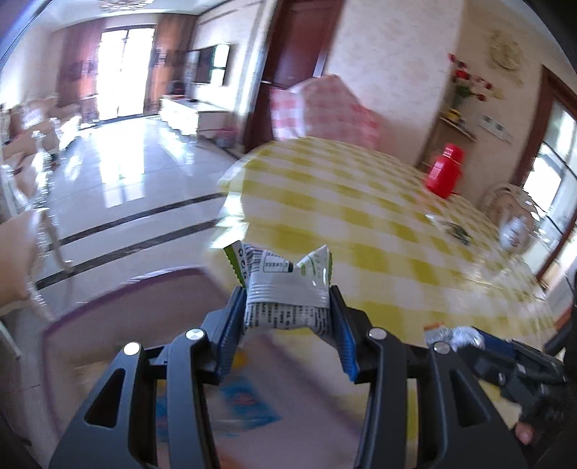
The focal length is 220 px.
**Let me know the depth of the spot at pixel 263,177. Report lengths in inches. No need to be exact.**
about 17 inches

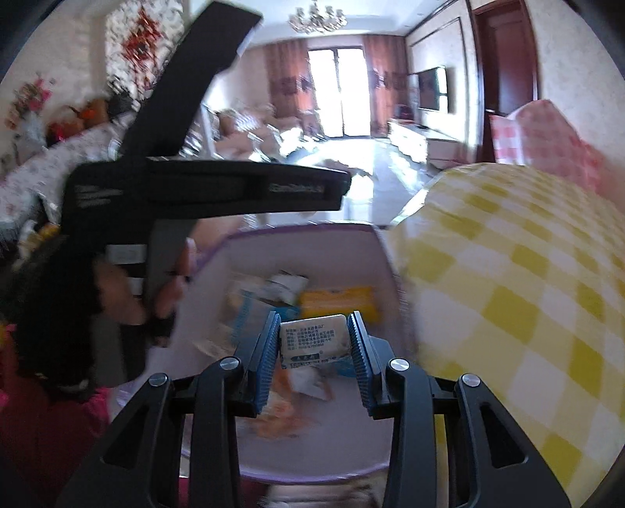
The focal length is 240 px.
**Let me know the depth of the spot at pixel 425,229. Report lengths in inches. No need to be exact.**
about 11 inches

